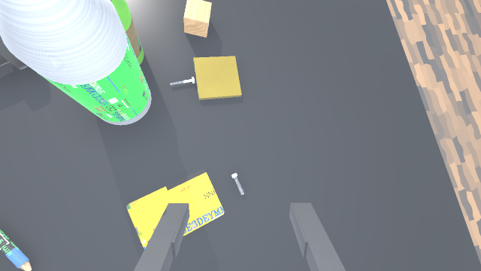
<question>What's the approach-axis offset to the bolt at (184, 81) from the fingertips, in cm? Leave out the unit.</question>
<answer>14.0</answer>
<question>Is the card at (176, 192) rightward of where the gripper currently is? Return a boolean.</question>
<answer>False</answer>
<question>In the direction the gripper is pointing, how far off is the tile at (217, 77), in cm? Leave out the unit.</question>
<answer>15.0</answer>
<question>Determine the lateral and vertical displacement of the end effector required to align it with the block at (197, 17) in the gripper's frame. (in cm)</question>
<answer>left 4.7, up 14.2</answer>
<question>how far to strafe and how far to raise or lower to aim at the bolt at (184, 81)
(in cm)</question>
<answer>left 6.3, up 7.3</answer>
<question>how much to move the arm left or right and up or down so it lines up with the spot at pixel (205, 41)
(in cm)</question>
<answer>left 4.2, up 11.9</answer>
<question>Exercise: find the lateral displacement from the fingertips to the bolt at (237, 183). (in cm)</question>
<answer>left 0.2</answer>
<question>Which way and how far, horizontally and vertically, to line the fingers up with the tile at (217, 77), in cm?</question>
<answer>left 2.6, up 7.7</answer>
